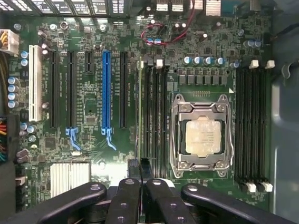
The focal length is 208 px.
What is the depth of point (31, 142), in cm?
24.6
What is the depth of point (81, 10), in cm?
23.1
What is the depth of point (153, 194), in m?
0.096
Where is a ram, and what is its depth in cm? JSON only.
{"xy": [138, 108], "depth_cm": 25.0}
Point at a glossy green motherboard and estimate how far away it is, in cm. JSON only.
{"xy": [88, 103], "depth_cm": 24.9}
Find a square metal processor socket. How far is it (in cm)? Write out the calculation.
Pixel: (201, 135)
Edge pixels: (203, 116), (203, 157)
Size in the image = 157 - 116 = 41 px
Actual size: about 4.9 cm
Distance from the camera = focal length * actual size / size in the image = 208 * 4.9 / 41 = 24.9 cm
